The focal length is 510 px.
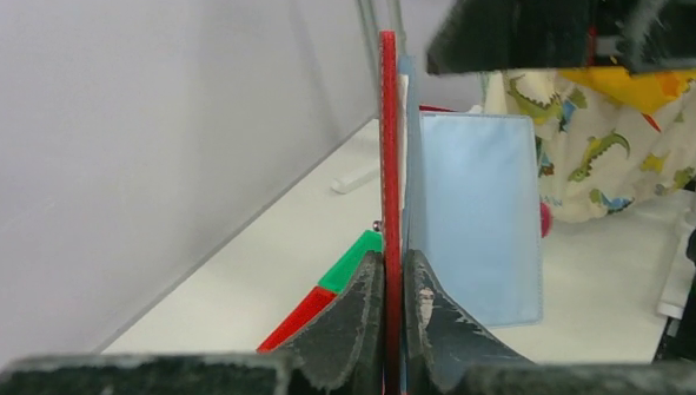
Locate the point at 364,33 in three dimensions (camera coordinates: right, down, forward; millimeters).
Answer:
(38, -356, 1109)

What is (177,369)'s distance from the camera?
35 mm

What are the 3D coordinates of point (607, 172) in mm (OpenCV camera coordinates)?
(367, -35, 687)

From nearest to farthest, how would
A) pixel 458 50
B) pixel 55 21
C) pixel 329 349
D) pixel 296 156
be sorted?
pixel 329 349
pixel 458 50
pixel 55 21
pixel 296 156

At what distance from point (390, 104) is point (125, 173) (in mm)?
764

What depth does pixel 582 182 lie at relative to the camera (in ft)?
2.27

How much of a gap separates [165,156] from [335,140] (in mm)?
397

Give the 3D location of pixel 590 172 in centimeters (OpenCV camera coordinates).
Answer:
(34.1, -3.5, 68.4)

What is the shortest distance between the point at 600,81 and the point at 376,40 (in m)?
0.64

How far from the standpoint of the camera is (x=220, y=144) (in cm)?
92.4

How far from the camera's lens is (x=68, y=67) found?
719 millimetres

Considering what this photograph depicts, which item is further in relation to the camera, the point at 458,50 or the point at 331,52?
the point at 331,52

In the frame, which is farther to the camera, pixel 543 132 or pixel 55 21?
pixel 55 21

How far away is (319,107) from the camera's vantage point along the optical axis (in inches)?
42.77

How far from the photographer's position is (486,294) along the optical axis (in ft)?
0.69

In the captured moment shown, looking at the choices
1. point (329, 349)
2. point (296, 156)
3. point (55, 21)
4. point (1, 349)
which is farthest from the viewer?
point (296, 156)

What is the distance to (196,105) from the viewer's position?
87.2 cm

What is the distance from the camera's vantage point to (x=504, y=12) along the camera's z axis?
0.843 feet

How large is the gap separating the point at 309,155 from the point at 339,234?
0.26 metres

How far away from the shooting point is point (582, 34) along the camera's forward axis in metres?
0.25

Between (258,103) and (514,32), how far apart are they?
2.453 ft

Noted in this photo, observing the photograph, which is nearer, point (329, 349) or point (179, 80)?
point (329, 349)

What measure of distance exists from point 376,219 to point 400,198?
0.78m
